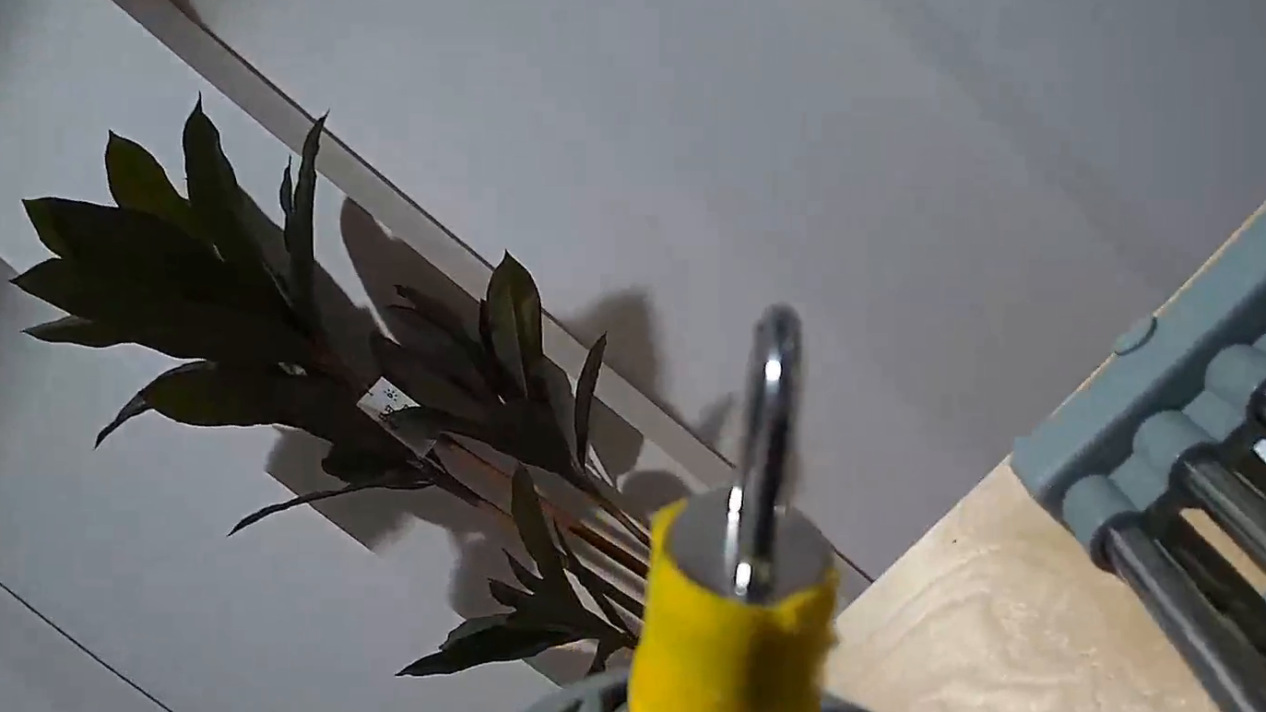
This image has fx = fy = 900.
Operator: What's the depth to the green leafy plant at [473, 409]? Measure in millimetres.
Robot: Estimated at 1381 millimeters.
